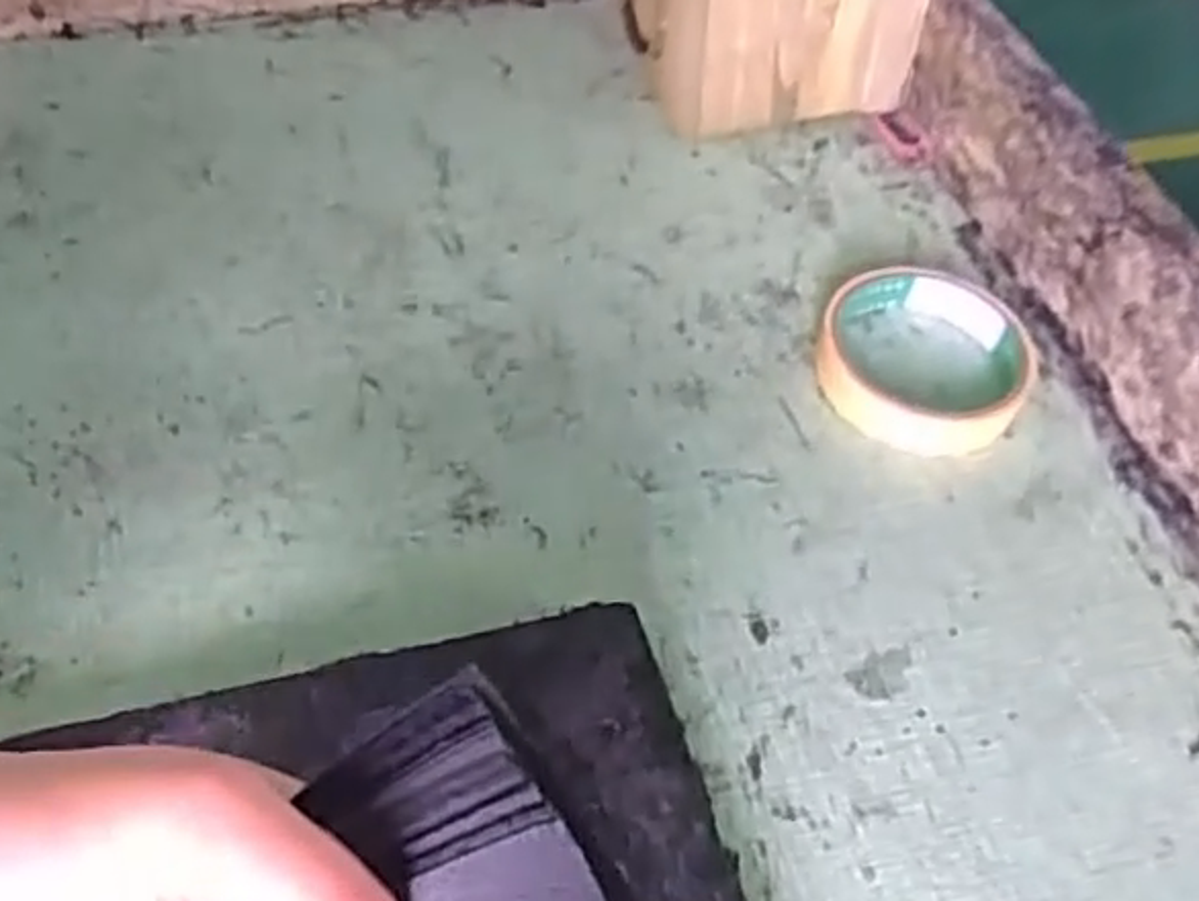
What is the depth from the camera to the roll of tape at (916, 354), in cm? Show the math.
Edge pixels: (814, 360), (1037, 360)
Actual span across the view ≈ 9.3 cm
Apparent span = 1037 - 814 = 223 px
Focal length ≈ 1200 px
Depth = focal length × actual span / apparent span = 1200 × 9.3 / 223 = 50.0 cm
